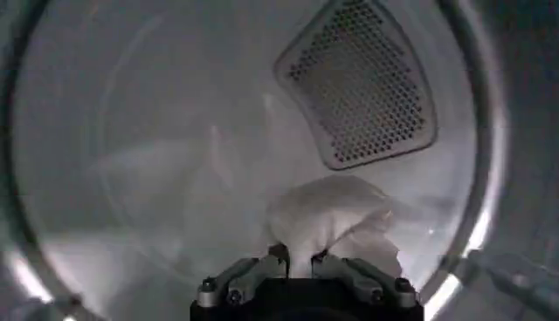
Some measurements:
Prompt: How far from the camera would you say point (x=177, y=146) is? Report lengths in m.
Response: Somewhere near 0.307 m.

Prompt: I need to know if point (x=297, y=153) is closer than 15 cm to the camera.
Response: no

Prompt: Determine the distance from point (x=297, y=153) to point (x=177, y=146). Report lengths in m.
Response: Around 0.127 m.

